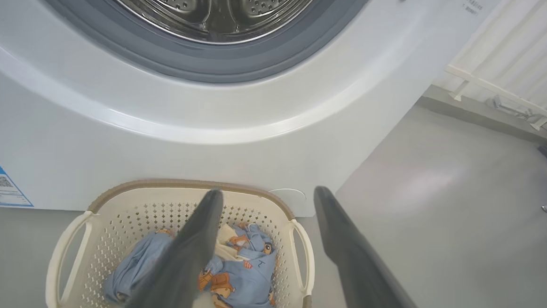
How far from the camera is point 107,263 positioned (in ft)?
1.013

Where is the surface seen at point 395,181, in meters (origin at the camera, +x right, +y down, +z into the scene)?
(0.432, 0.096, 0.798)

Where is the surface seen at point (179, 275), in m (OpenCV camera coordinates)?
(-0.027, 0.036, 0.065)

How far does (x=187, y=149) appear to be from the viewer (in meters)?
0.320

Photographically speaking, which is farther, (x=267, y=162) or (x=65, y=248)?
(x=267, y=162)

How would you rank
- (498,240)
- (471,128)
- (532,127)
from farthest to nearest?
(532,127) > (471,128) > (498,240)

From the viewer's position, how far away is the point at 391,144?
966 millimetres

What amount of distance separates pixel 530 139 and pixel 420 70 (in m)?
2.306

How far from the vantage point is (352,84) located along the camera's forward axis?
0.981ft

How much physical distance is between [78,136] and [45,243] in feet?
0.765

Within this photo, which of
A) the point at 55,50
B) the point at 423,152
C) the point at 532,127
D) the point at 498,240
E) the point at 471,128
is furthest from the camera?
the point at 532,127

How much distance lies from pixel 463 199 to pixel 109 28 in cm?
114.1

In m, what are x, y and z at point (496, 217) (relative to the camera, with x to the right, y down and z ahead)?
(0.889, 0.252, 0.857)

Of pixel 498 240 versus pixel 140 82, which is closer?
pixel 140 82

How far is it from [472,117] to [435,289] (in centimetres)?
139.9

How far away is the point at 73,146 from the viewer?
286 millimetres

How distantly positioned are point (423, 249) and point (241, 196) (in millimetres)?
560

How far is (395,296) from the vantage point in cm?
5.5

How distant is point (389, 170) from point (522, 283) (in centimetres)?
54.0

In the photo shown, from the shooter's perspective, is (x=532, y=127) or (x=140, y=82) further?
(x=532, y=127)

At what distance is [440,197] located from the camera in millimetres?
825

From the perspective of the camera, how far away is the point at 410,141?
1.046 meters

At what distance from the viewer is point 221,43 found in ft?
0.886
